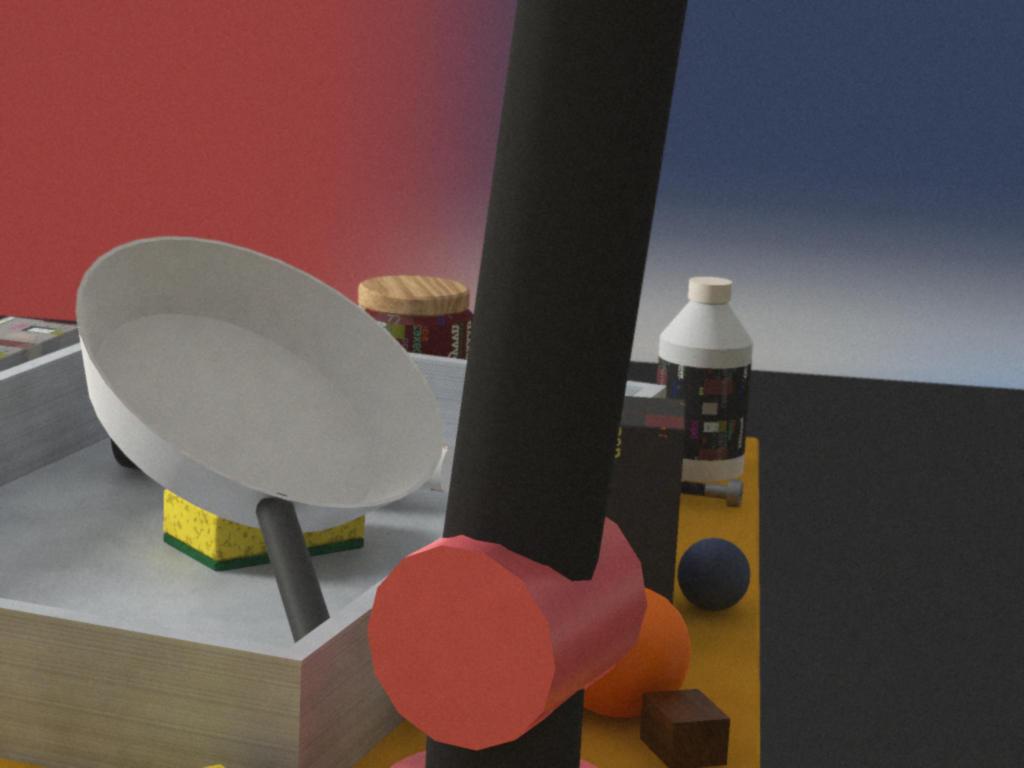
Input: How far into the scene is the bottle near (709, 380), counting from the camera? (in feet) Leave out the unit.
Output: 5.3
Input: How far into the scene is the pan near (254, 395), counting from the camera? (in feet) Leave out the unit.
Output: 4.7
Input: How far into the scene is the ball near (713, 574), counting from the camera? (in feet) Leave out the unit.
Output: 4.4
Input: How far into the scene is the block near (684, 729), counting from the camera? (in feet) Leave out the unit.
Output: 3.7
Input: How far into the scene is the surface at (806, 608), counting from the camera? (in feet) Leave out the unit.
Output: 13.3
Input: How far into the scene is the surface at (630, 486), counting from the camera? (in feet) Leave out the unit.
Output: 4.1
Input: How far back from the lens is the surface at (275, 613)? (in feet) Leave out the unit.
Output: 4.3
